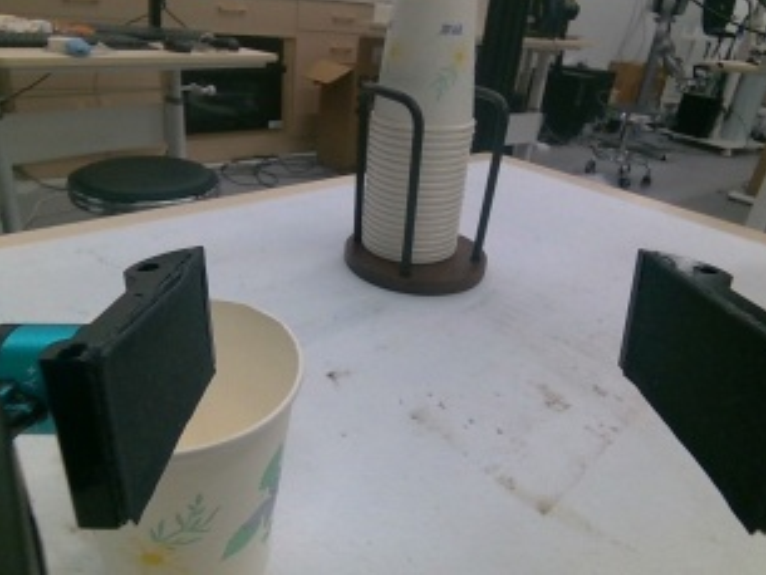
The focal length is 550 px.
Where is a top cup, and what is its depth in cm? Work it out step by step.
Location: (430, 41)
Edge pixels: (383, 56), (473, 59)
Apparent size = sqrt((473 - 383)**2 + (59 - 56)**2) = 90 px
Real size ~ 5.7 cm
Depth = focal length * real size / apparent size = 550 * 5.7 / 90 = 34.8 cm
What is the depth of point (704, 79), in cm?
438.4
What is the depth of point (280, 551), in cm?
19.4
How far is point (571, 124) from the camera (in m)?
3.792
